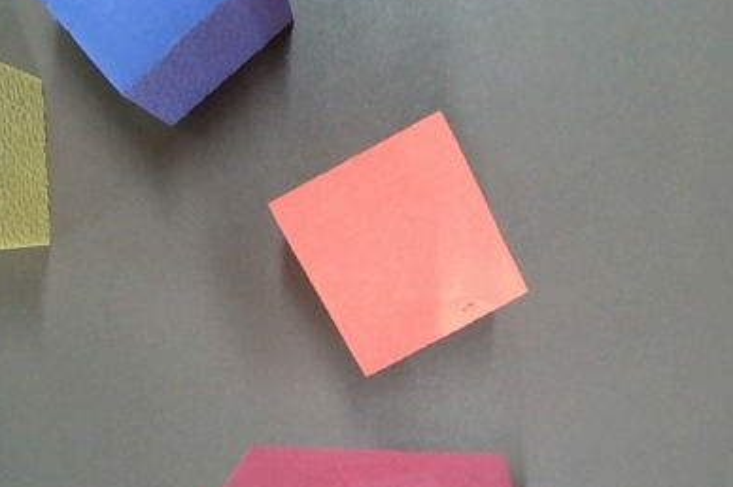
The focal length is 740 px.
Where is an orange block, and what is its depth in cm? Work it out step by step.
Location: (393, 235)
Endpoints: (354, 157), (449, 332)
Size in pixels = √((449 − 354)² + (332 − 157)²) = 199 px
Real size ≈ 6.2 cm
Depth = focal length × real size / size in pixels = 740 × 6.2 / 199 = 23.1 cm
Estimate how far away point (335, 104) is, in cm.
27.6
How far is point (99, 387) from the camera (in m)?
0.286
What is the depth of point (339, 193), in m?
0.223
